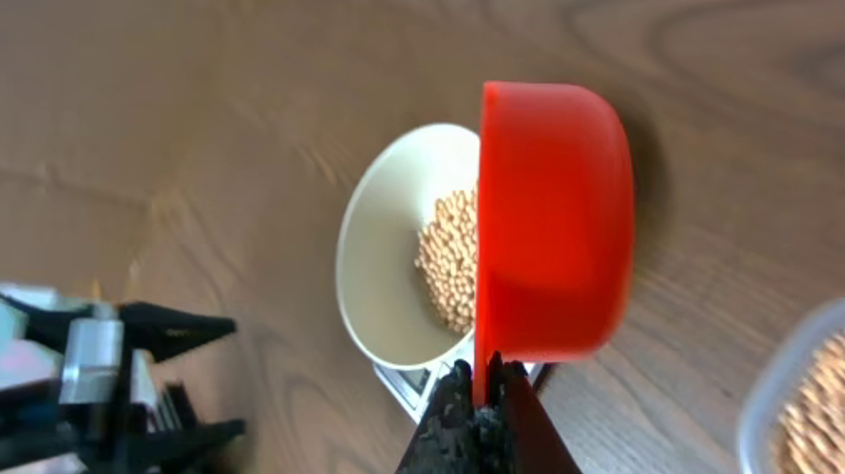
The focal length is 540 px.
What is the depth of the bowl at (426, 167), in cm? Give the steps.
Actual span ≈ 16.6 cm
Opposite edges: (400, 368), (411, 131)
Span in pixels = √((411 - 400)² + (368 - 131)²) = 237 px
Distance from the camera = focal length · actual span / span in pixels = 540 · 16.6 / 237 = 37.8 cm
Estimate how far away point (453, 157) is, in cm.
39.6
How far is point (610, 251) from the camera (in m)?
0.099
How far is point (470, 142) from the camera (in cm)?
35.6
